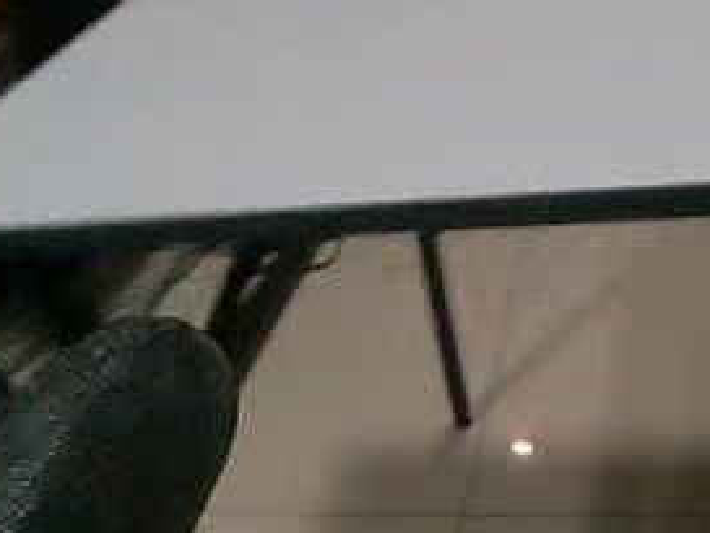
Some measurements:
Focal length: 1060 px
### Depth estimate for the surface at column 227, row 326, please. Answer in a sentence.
The range from the camera to the surface at column 227, row 326 is 70.2 cm.

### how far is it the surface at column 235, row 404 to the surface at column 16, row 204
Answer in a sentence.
A straight line from the surface at column 235, row 404 to the surface at column 16, row 204 would be 40.9 cm long.

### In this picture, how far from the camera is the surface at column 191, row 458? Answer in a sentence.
Seen from the camera, the surface at column 191, row 458 lies at a depth of 9.4 cm.

